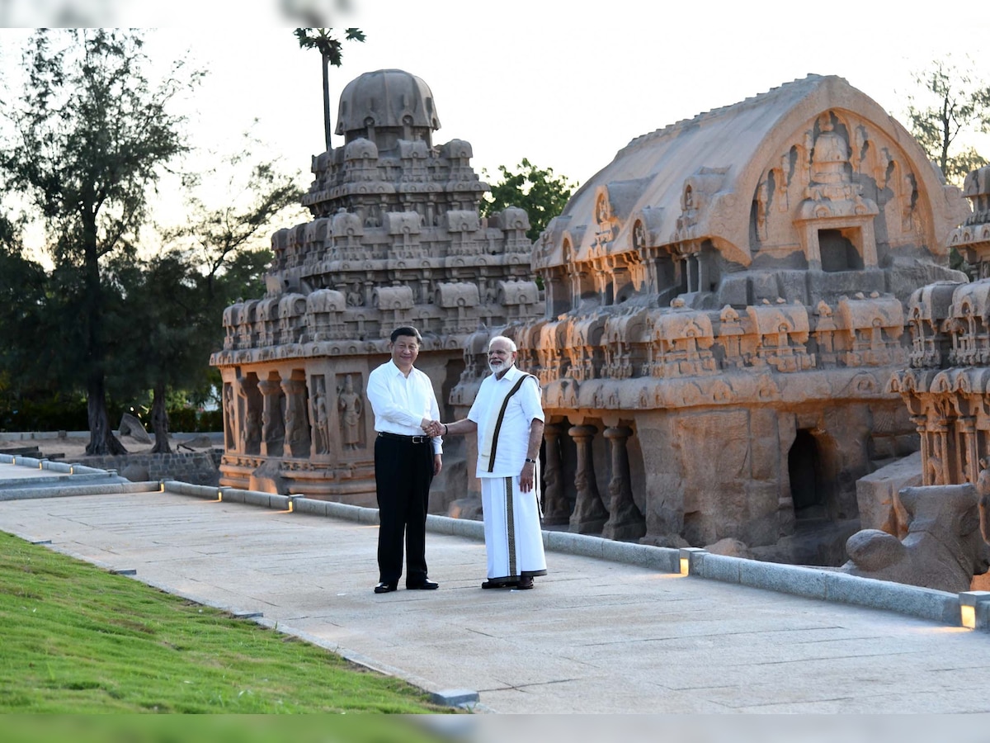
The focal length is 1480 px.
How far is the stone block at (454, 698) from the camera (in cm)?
662.1
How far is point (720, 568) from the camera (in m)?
10.727
